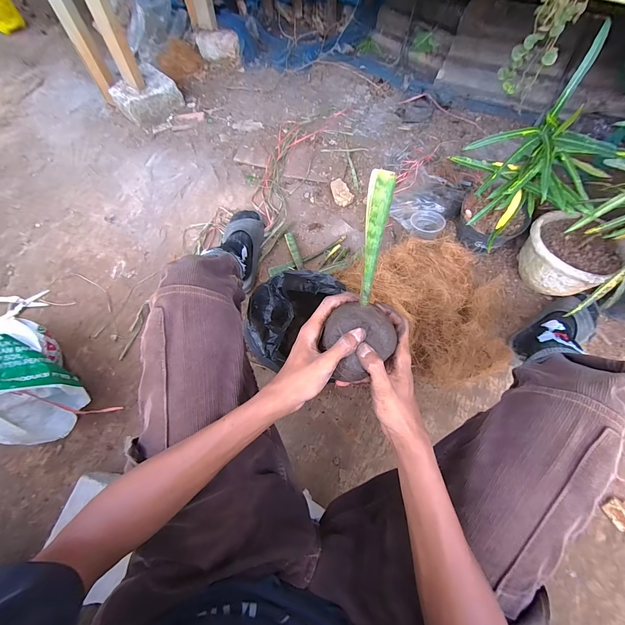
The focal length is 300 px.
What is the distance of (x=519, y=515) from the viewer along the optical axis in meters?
0.315

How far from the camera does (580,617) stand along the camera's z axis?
577 millimetres

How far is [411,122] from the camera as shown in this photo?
1.070 metres

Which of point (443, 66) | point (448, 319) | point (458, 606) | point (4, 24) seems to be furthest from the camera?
point (4, 24)

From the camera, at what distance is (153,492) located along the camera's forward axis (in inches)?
12.25

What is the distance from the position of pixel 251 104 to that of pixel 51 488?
1328 mm

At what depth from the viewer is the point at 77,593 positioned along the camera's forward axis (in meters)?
0.259

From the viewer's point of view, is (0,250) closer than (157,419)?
No

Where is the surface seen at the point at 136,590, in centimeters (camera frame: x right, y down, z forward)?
(-21.8, 34.5, 36.8)

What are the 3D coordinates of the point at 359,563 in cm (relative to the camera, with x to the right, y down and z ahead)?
(6.2, 33.2, 39.2)

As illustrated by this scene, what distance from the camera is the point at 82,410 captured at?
0.734 meters

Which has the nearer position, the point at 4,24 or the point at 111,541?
the point at 111,541

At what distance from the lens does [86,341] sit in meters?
0.806

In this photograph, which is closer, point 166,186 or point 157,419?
point 157,419

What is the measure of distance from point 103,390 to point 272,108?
1.097 metres

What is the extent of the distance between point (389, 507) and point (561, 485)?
8.26 inches

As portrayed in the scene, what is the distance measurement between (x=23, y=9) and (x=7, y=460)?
6.742ft

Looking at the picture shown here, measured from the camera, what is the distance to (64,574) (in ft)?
0.848

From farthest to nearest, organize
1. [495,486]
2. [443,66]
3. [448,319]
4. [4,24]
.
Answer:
[4,24]
[443,66]
[448,319]
[495,486]

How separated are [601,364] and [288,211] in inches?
32.56

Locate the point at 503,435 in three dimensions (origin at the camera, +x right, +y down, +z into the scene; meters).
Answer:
(0.224, 0.144, 0.348)

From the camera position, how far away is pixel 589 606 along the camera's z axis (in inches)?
22.91

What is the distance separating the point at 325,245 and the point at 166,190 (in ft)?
1.919
